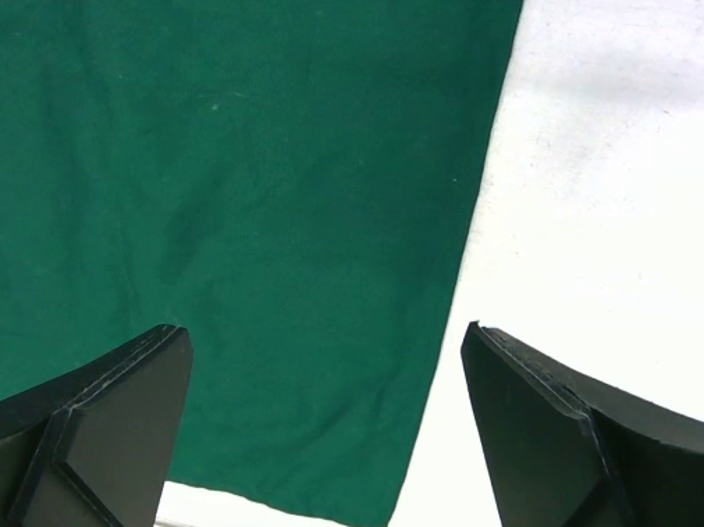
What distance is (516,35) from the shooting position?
0.223 metres

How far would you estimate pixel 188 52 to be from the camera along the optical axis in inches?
9.48

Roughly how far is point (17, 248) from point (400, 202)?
227mm

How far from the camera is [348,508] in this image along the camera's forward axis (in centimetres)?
38.6

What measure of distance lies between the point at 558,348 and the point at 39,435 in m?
0.272

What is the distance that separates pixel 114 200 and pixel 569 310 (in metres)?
0.245

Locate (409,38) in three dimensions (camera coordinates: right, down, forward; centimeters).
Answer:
(2.4, -9.3, 22.7)

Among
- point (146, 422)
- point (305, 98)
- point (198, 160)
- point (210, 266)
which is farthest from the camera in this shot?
point (210, 266)

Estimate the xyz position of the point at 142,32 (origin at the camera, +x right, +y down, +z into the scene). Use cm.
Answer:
(-9.4, -10.3, 23.9)

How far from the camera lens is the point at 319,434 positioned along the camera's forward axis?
0.354 m

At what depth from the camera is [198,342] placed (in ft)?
1.081

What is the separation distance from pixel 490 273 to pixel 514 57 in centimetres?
10.5

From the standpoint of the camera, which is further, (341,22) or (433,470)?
(433,470)

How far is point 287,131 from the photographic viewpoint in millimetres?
254

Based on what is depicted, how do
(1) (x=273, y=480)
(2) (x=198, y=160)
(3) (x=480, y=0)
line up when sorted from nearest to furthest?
(3) (x=480, y=0)
(2) (x=198, y=160)
(1) (x=273, y=480)

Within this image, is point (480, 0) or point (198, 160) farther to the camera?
point (198, 160)

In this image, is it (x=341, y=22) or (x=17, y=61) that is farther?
(x=17, y=61)

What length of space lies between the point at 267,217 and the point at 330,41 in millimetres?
92

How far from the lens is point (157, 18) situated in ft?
0.771

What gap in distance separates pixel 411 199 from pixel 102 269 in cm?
18.3

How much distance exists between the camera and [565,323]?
11.41 inches

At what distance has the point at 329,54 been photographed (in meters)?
0.234

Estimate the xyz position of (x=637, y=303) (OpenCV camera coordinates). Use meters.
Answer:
(0.142, 0.020, 0.278)
